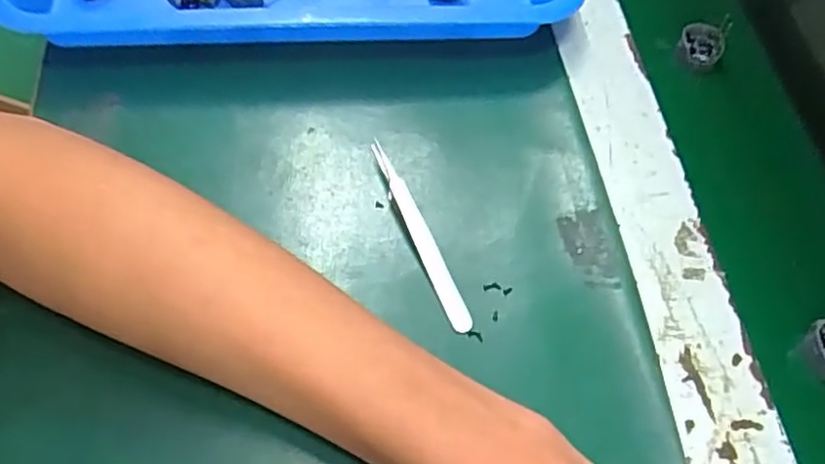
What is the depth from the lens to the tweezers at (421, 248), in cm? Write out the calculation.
Edge pixels: (374, 140), (467, 334)
Actual size parallel to the image plane ≈ 10.4 cm
Size in pixels = sqrt((467 - 374)^2 + (334 - 140)^2) = 215 px
Focal length ≈ 660 px
Depth = focal length * actual size / size in pixels = 660 * 10.4 / 215 = 31.9 cm
